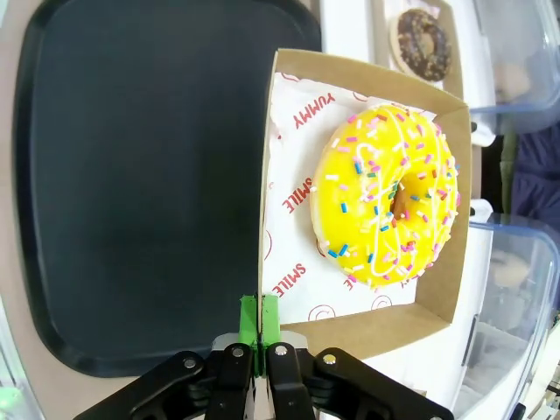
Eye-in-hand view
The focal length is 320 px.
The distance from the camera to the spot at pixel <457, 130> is 6.3 in.
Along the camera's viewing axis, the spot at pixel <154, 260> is 9.6 in out.
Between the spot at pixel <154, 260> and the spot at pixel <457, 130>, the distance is 9.4 in.
